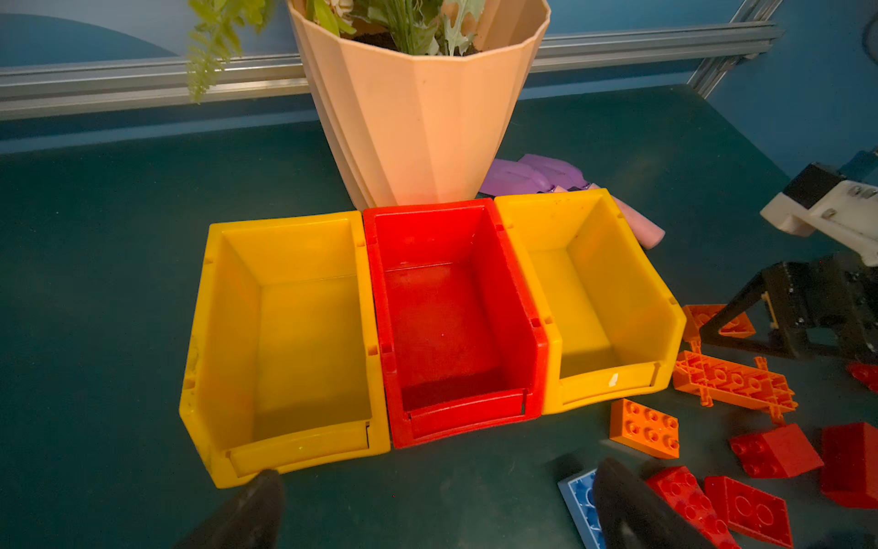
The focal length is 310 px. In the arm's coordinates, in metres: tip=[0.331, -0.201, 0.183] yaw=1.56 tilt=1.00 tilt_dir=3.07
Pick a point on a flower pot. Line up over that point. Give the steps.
Flower pot: at (416, 115)
Spot straight below the gripper: (409, 484)
Offset right in the image ≈ -0.008 m (as if seen from straight overhead; perspective puts the point's pixel right of the landing spot)
Offset up in the image ≈ 0.209 m
Image right, in the arm's axes = (cos(yaw), sin(yaw)) = (cos(1.56), sin(1.56)) = (0.011, 1.000)
Image up, in the arm's axes = (-sin(yaw), cos(yaw)) = (-1.000, 0.011)
Move = offset right × image right + offset up × image up = -0.008 × (0.011, 1.000) + 0.209 × (-1.000, 0.011) = (-0.209, -0.006) m
Goal = tip + move = (0.331, -0.201) + (-0.209, -0.006) = (0.122, -0.207) m
Length of the move = √((-0.209)² + (-0.006)²) = 0.209 m
Lined up before the move (within 0.02 m)? 0.209 ≥ 0.02, so no
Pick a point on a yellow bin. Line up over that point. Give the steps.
Yellow bin: at (281, 401)
Spot straight below the gripper: (409, 484)
Offset right in the image ≈ -0.110 m
Offset up in the image ≈ 0.058 m
Image right, in the arm's axes = (cos(yaw), sin(yaw)) = (cos(1.56), sin(1.56)) = (0.011, 1.000)
Image up, in the arm's axes = (-sin(yaw), cos(yaw)) = (-1.000, 0.011)
Move = offset right × image right + offset up × image up = -0.110 × (0.011, 1.000) + 0.058 × (-1.000, 0.011) = (-0.059, -0.109) m
Goal = tip + move = (0.331, -0.201) + (-0.059, -0.109) = (0.272, -0.310) m
Length of the move = √((-0.059)² + (-0.109)²) = 0.124 m
Lined up before the move (within 0.02 m)? 0.124 ≥ 0.02, so no
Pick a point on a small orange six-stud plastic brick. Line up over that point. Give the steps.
Small orange six-stud plastic brick: at (645, 429)
Spot straight below the gripper: (409, 484)
Offset right in the image ≈ 0.199 m
Offset up in the image ≈ 0.036 m
Image right, in the arm's axes = (cos(yaw), sin(yaw)) = (cos(1.56), sin(1.56)) = (0.011, 1.000)
Image up, in the arm's axes = (-sin(yaw), cos(yaw)) = (-1.000, 0.011)
Move = offset right × image right + offset up × image up = 0.199 × (0.011, 1.000) + 0.036 × (-1.000, 0.011) = (-0.034, 0.199) m
Goal = tip + move = (0.331, -0.201) + (-0.034, 0.199) = (0.297, -0.002) m
Length of the move = √((-0.034)² + 0.199²) = 0.202 m
Lined up before the move (within 0.02 m)? 0.202 ≥ 0.02, so no
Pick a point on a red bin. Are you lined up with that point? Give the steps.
Red bin: at (461, 332)
Spot straight below the gripper: (409, 484)
Offset right in the image ≈ 0.047 m
Offset up in the image ≈ 0.121 m
Image right, in the arm's axes = (cos(yaw), sin(yaw)) = (cos(1.56), sin(1.56)) = (0.011, 1.000)
Image up, in the arm's axes = (-sin(yaw), cos(yaw)) = (-1.000, 0.011)
Move = offset right × image right + offset up × image up = 0.047 × (0.011, 1.000) + 0.121 × (-1.000, 0.011) = (-0.120, 0.048) m
Goal = tip + move = (0.331, -0.201) + (-0.120, 0.048) = (0.211, -0.153) m
Length of the move = √((-0.120)² + 0.048²) = 0.129 m
Lined up (within 0.02 m)? 0.129 ≥ 0.02, so no
